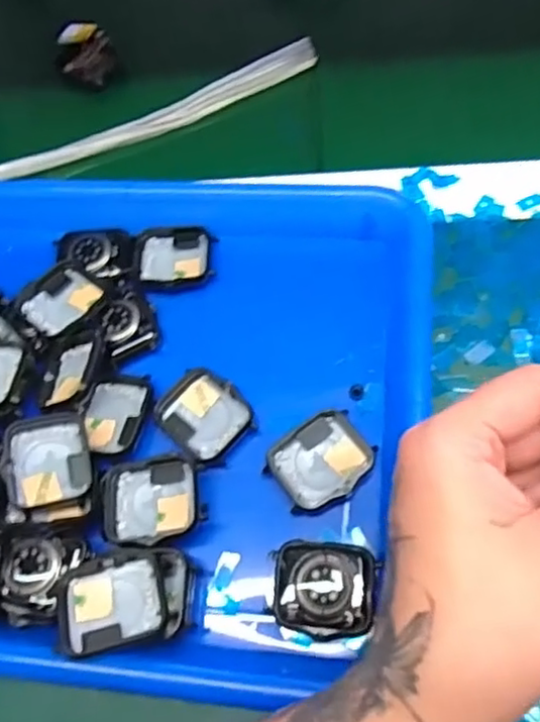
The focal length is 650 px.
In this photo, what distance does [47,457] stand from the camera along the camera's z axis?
0.308 m

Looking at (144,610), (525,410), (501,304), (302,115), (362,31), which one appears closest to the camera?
(525,410)

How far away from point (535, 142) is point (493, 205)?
2.570 feet

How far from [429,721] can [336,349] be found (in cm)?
18.8

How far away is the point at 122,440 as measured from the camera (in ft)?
1.051

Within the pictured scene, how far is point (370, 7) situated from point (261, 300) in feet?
2.899

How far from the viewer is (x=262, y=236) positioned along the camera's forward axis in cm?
36.3

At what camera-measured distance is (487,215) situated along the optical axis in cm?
36.3

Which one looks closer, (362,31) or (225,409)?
(225,409)

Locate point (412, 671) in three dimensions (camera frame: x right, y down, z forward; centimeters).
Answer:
(4.1, 8.9, 18.8)

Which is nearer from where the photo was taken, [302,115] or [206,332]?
[206,332]

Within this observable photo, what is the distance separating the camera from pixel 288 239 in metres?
0.360

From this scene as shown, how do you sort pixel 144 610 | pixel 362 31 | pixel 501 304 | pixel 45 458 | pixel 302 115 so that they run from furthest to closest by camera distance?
pixel 362 31 > pixel 302 115 > pixel 501 304 > pixel 45 458 > pixel 144 610

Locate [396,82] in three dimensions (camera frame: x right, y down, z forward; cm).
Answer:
(21.4, -47.3, 109.7)

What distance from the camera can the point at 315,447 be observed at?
312 mm

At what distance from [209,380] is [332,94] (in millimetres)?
950

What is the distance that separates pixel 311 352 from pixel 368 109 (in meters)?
0.922

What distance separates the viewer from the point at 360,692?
7.70 inches

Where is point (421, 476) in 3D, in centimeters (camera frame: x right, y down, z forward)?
(4.8, 3.6, 20.6)

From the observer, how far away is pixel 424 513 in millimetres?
202

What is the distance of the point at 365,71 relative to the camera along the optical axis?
3.614ft

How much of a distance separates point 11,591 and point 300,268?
20.9 centimetres
